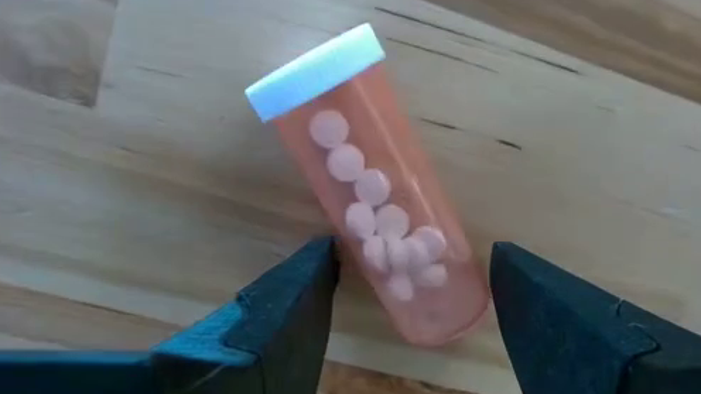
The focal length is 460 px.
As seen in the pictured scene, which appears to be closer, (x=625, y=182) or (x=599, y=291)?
(x=599, y=291)

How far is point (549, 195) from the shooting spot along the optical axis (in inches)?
4.13

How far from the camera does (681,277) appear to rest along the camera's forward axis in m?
0.11

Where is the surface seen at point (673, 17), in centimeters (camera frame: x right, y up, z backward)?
(7.2, 4.0, -9.6)

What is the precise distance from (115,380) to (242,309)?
0.04 m

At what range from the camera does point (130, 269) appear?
0.10 meters

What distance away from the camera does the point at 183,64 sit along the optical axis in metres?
0.10

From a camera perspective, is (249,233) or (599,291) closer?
(599,291)

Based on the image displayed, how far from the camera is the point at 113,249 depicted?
0.10 meters

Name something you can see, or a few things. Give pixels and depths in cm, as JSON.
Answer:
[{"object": "counter", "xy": [50, 180], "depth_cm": 10.0}]

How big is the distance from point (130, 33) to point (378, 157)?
0.06 meters

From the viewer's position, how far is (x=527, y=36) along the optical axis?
9.6 cm

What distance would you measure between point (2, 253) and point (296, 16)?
0.08 metres

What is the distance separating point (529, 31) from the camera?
9.6 cm

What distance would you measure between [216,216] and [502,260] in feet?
0.20

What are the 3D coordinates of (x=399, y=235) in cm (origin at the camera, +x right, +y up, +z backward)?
(1.0, -0.8, -9.6)

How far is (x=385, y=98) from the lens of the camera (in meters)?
0.09

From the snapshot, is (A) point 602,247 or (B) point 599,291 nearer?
(B) point 599,291
